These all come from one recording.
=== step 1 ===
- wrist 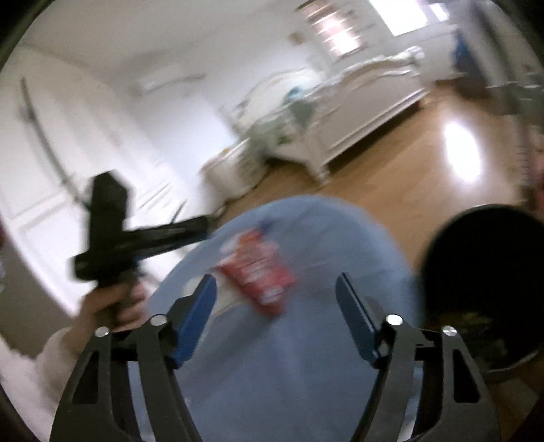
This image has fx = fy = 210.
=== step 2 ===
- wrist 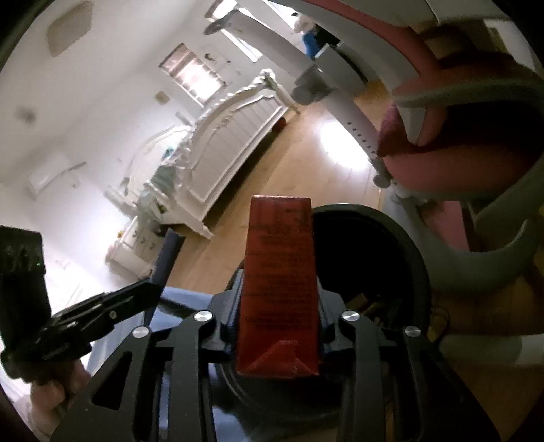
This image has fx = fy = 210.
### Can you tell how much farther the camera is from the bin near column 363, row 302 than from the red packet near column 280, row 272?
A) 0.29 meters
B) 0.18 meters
A)

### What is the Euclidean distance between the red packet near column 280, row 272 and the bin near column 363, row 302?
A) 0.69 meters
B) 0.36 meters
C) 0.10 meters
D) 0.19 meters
B)

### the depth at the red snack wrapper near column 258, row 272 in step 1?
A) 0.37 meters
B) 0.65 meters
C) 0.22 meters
C)

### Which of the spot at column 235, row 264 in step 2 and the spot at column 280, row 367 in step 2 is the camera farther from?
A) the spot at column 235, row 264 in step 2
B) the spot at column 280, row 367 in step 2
A)

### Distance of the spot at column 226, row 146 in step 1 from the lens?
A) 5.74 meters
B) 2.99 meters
B)

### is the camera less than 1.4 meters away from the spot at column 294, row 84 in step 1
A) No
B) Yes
A)

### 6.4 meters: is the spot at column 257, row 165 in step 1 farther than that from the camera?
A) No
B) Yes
A)

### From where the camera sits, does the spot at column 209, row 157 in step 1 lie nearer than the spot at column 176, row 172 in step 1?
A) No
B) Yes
A)

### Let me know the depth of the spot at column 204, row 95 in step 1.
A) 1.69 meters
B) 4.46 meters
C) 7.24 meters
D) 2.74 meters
D)

